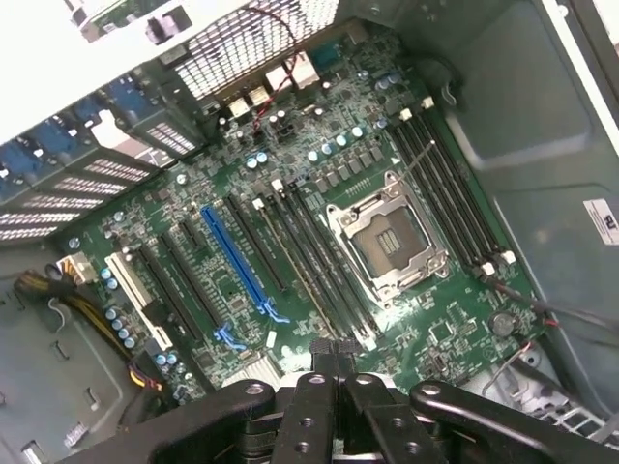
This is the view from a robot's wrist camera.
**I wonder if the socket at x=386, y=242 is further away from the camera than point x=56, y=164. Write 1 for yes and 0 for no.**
1

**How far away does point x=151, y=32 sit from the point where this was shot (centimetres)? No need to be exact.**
16 cm

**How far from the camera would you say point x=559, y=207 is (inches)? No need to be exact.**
10 in

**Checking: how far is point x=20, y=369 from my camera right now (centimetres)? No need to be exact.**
22 cm

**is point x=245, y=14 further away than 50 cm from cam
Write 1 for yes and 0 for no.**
0

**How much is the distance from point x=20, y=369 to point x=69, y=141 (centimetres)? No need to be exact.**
13 cm

